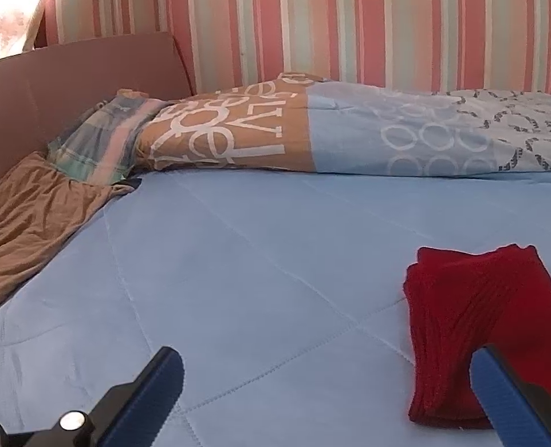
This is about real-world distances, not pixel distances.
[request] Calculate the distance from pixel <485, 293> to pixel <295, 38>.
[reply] 1.676m.
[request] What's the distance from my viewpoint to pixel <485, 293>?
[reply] 0.341m.
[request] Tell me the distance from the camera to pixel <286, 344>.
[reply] 0.413m.
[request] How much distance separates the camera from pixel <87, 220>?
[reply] 0.827m.
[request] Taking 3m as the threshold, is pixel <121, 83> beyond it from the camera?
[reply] No.
